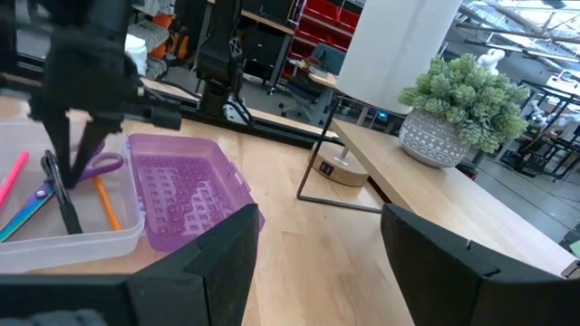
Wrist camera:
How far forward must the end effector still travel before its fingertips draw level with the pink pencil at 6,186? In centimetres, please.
approx. 16.5 cm

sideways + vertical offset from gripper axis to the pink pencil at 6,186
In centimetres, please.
left by 29.4 cm / down by 6.7 cm

